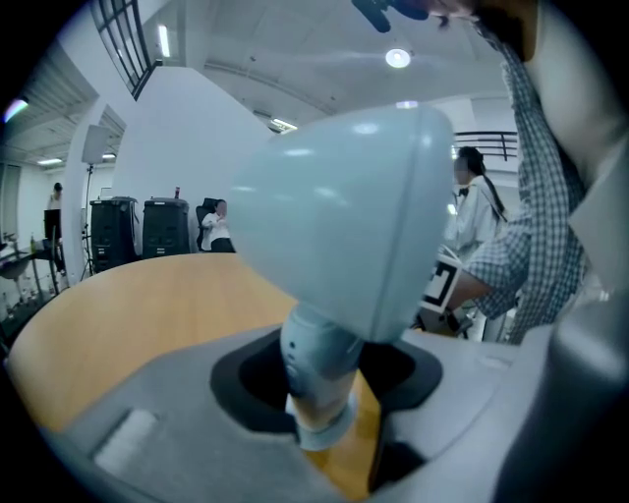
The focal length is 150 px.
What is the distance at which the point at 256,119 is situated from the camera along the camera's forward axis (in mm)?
1964

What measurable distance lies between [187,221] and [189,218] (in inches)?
13.48

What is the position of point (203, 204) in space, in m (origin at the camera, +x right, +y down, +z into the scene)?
(-1.719, -0.672, 1.825)

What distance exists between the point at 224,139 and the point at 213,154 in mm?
303

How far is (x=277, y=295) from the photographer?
1.231 ft

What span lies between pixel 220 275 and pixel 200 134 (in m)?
2.645

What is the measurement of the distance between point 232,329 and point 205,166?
2.618 metres

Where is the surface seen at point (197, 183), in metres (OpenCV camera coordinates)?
(-1.841, -1.006, 1.739)

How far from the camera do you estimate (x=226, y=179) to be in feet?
6.571

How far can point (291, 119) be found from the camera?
470.1 cm

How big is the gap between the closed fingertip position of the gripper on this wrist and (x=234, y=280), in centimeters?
40.0

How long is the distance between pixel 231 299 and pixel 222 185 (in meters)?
2.419

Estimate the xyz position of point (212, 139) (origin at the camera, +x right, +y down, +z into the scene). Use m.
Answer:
(-1.660, -1.716, 1.686)

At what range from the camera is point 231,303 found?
296 mm

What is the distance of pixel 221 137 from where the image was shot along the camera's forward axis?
68.92 inches

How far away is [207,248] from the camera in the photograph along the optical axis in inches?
66.03

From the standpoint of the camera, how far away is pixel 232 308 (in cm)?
27.8

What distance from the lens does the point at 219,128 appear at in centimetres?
168.1

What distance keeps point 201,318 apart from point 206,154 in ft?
8.683
